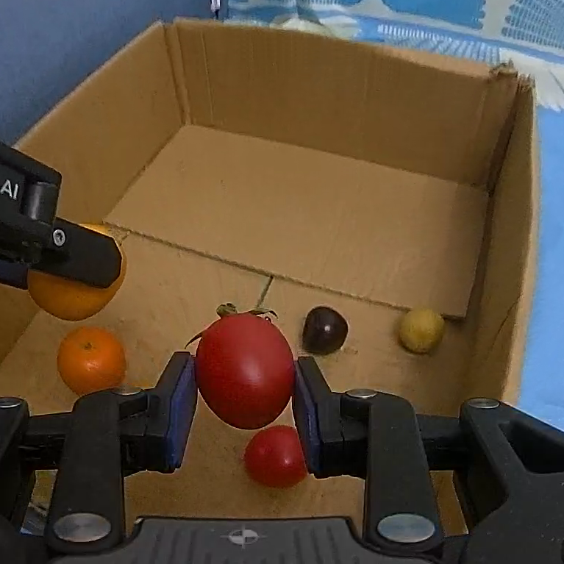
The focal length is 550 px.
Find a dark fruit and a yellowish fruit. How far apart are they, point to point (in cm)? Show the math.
Dark fruit: at (326, 330), depth ~ 29.8 cm
Yellowish fruit: at (420, 330), depth ~ 29.1 cm
Difference in the image plane ~ 5.2 cm
Depth difference = 29.8 - 29.1 = 0.7 cm
Total distance = sqrt(difference in the image plane**2 + depth difference**2) = sqrt(5.2**2 + 0.7**2) = 5.2 cm
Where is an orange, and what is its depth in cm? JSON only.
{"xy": [93, 363], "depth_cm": 28.2}
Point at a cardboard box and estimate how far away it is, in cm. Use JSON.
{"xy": [281, 170], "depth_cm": 41.8}
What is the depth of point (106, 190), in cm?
39.1
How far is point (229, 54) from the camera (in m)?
0.405
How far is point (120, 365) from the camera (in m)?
0.290
